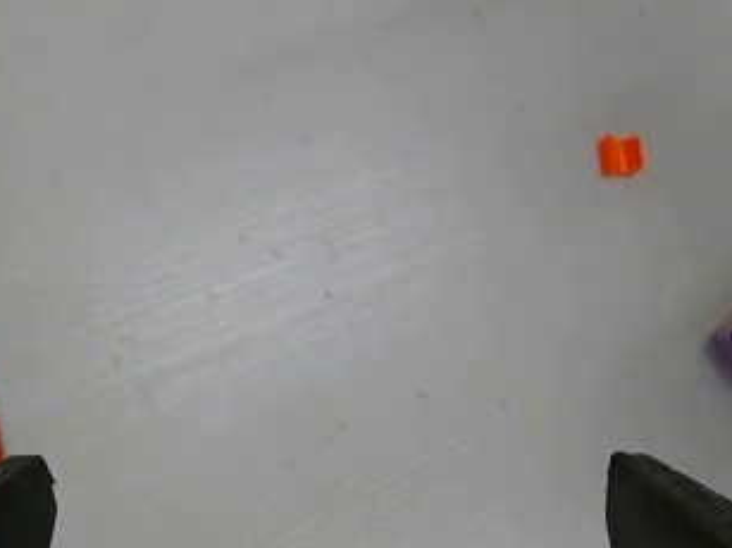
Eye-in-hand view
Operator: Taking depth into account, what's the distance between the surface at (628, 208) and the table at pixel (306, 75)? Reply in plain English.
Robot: It comes to 151mm.
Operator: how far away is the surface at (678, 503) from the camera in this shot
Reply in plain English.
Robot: 116mm, roughly.
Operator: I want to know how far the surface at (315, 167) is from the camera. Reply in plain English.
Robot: Around 371mm.
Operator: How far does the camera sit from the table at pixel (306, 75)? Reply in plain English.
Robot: Maybe 381mm.
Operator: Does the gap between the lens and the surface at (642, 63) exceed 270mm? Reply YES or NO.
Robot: YES
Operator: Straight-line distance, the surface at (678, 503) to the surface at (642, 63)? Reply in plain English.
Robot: About 357mm apart.
